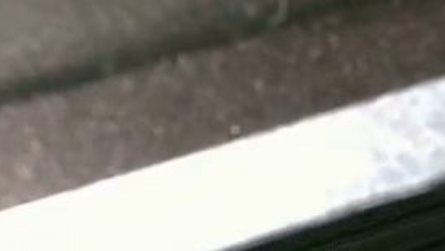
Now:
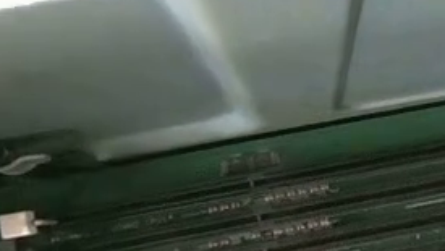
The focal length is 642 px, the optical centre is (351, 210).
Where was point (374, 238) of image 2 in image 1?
out of view
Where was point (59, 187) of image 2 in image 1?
out of view
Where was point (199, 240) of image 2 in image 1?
out of view
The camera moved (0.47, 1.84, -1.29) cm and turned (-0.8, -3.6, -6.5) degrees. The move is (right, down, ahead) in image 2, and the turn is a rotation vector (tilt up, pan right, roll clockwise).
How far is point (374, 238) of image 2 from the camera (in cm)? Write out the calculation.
In image 1: out of view, so can't triangulate
Depth ≈ 19.2 cm
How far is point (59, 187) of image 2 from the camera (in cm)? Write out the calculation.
In image 1: out of view, so can't triangulate
Depth ≈ 18.9 cm
